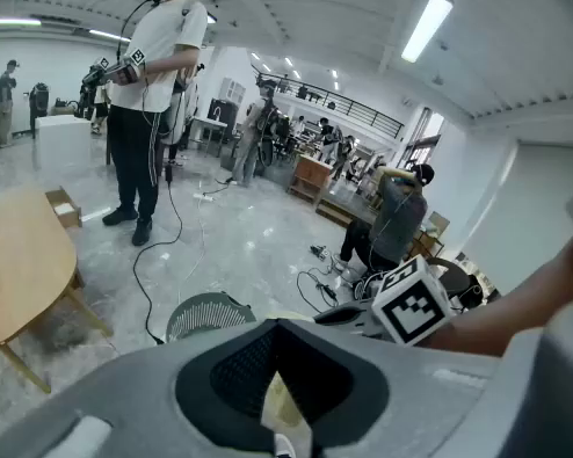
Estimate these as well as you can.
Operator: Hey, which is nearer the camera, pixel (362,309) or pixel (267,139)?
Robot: Of pixel (362,309) and pixel (267,139), the one in front from the camera's view is pixel (362,309).
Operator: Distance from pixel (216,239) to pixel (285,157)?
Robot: The distance from pixel (285,157) to pixel (216,239) is 3.10 m.
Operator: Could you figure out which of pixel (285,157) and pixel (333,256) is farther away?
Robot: Between pixel (333,256) and pixel (285,157), the one that lies farther from the camera is pixel (285,157).
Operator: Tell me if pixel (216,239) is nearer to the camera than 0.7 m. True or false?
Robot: false
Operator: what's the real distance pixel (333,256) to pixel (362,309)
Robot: The direct distance between pixel (333,256) and pixel (362,309) works out to 1.77 m.
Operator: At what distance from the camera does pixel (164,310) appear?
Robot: Relative to the camera, pixel (164,310) sits at a depth of 0.77 m.
